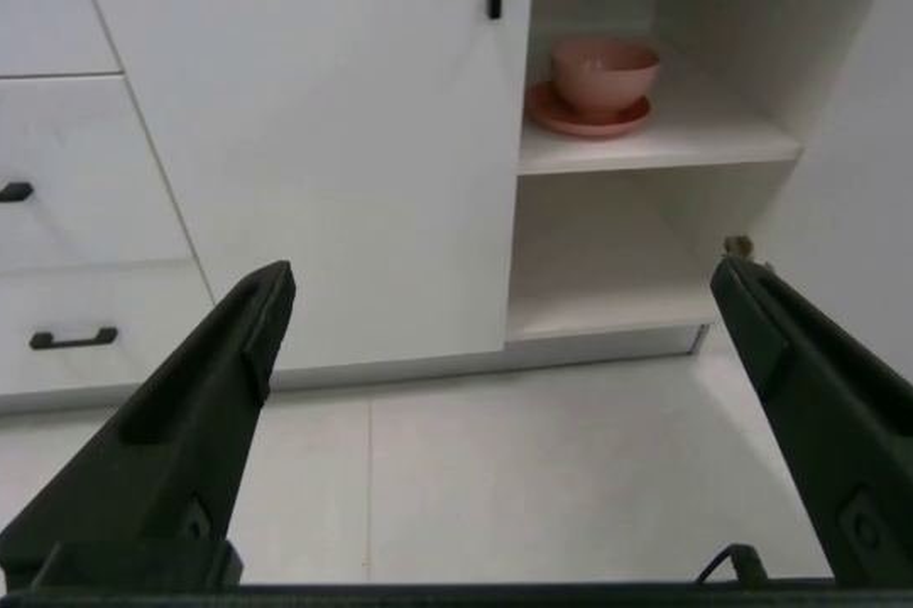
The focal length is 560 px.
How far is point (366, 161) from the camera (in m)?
0.59
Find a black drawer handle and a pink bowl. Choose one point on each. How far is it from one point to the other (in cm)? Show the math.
Black drawer handle: at (17, 191), depth: about 55.7 cm
Pink bowl: at (602, 92), depth: about 67.9 cm
Difference in the image plane: about 63.4 cm
Depth difference = 67.9 - 55.7 = 12.2 cm
Distance = sqrt(difference in the image plane^2 + depth difference^2) = sqrt(63.4^2 + 12.2^2) = 64.6 cm
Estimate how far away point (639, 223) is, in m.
0.99
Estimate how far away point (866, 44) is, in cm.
58.3
